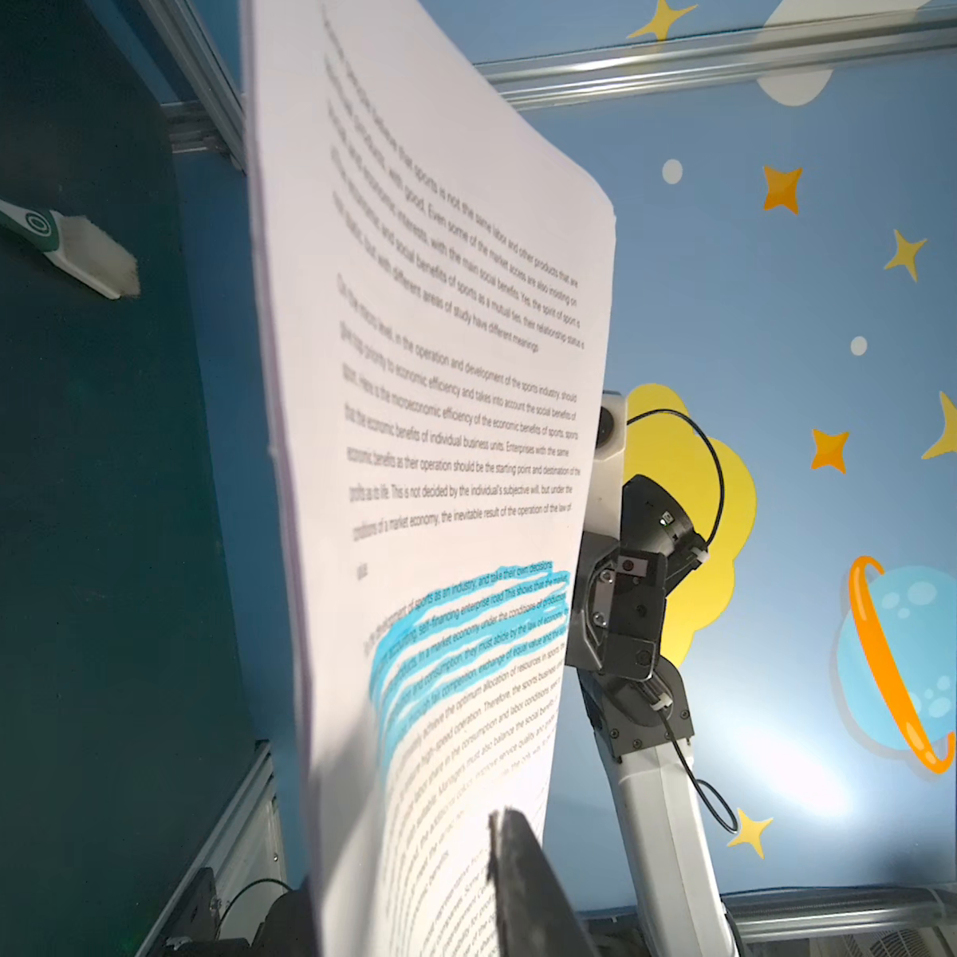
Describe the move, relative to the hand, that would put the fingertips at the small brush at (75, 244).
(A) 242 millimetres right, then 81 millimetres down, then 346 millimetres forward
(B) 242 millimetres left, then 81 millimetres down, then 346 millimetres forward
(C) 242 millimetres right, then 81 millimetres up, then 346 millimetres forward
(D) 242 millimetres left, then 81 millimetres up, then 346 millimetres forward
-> D
